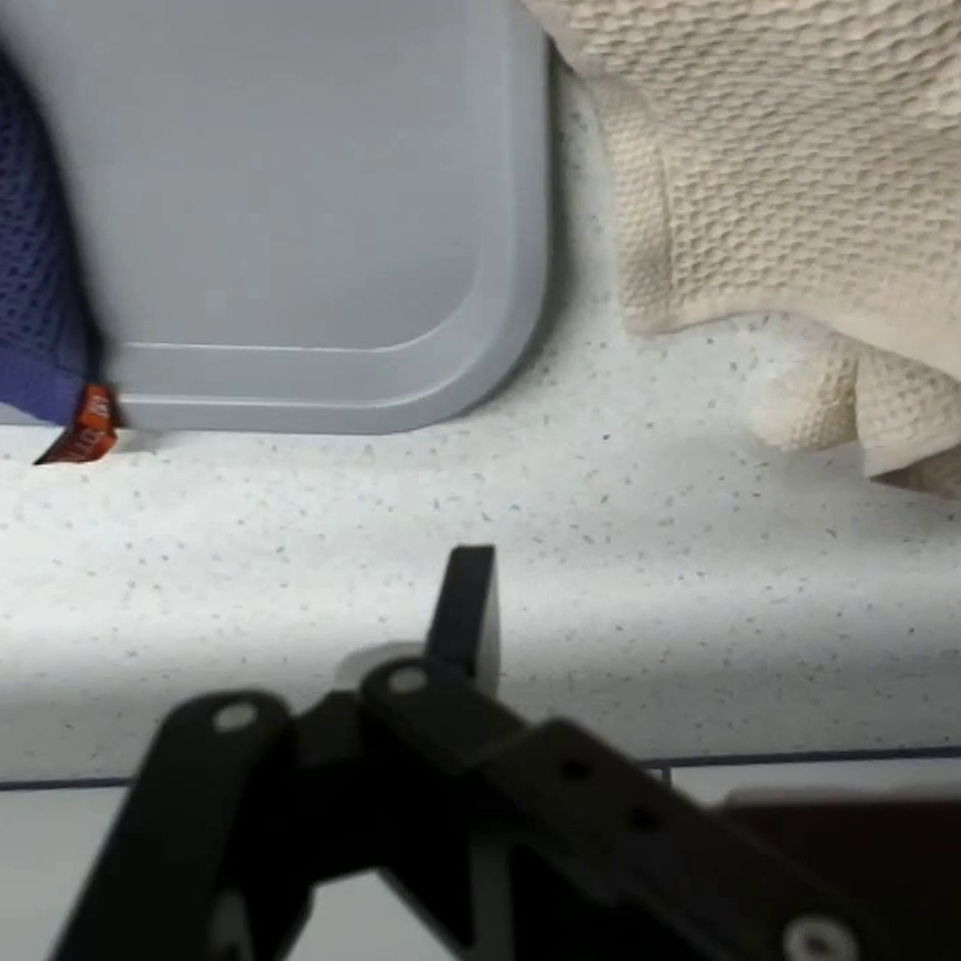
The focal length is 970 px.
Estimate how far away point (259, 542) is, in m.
0.333
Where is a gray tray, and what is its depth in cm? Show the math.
Position in the image: (290, 174)
Edges: (75, 216), (547, 216)
Apparent size = 547 − 75 = 472 px
Physical size ≈ 13.1 cm
Depth = focal length × physical size / apparent size = 970 × 13.1 / 472 = 26.9 cm
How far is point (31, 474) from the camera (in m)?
0.320
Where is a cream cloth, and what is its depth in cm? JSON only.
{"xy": [917, 200], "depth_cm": 22.3}
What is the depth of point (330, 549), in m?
0.333
